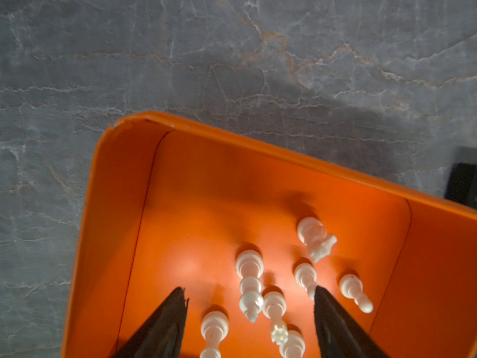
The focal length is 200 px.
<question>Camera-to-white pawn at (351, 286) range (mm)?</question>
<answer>It's 138 mm away.</answer>
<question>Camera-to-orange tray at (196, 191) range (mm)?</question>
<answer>It's 134 mm away.</answer>
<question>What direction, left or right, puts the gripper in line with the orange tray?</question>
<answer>Easy: left.</answer>
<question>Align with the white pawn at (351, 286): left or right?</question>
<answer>I'd say right.</answer>
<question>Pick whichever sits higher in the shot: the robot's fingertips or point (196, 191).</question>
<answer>In the shot, point (196, 191) appears higher than the robot's fingertips.</answer>
